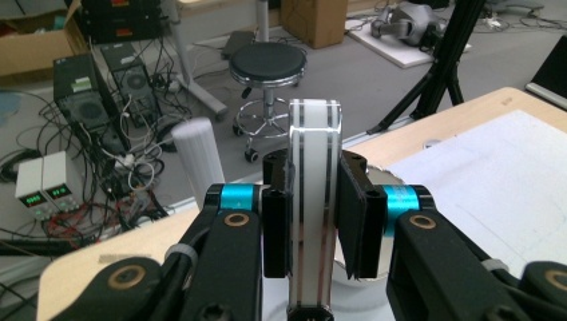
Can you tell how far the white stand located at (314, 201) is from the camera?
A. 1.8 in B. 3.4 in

B

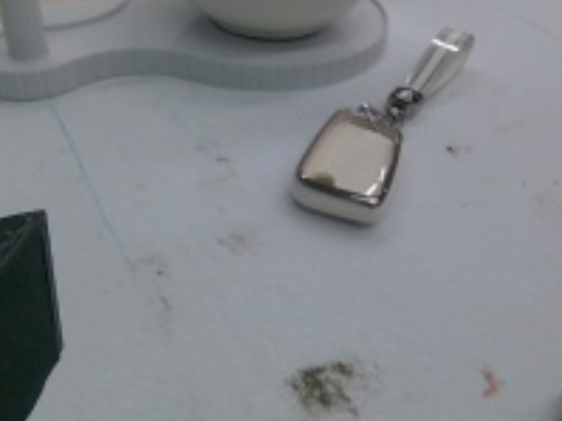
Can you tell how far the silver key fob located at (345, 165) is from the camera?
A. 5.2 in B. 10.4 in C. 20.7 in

B

